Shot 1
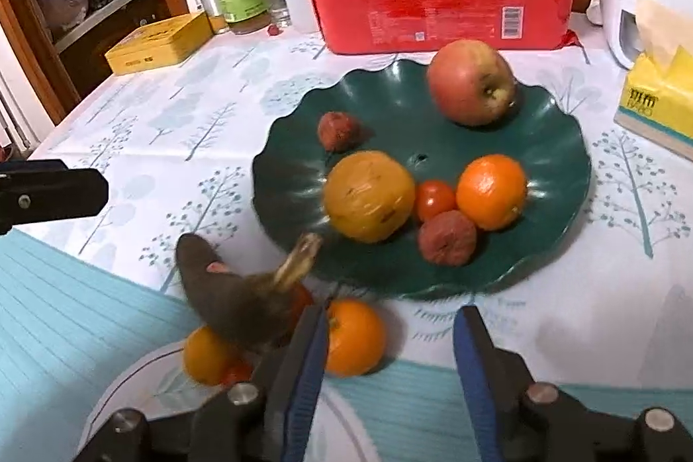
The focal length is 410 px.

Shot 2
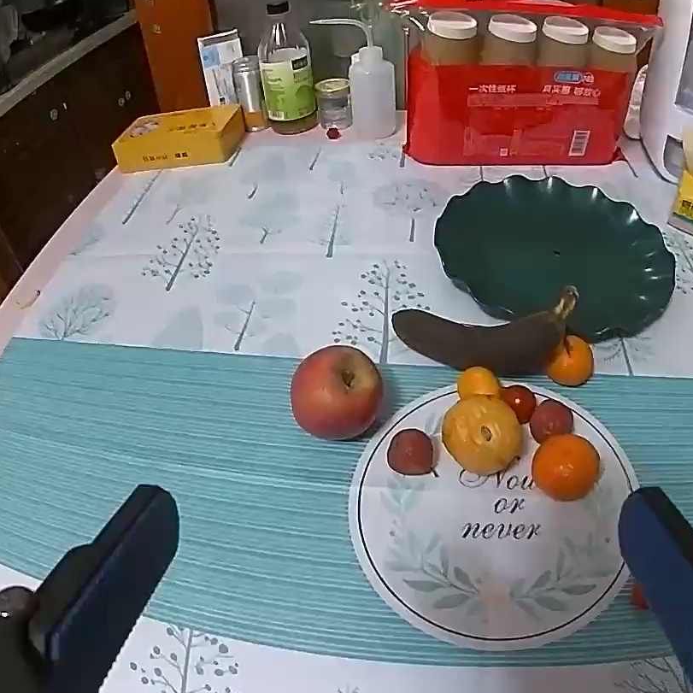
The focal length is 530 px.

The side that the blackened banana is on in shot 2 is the right.
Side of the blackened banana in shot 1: left.
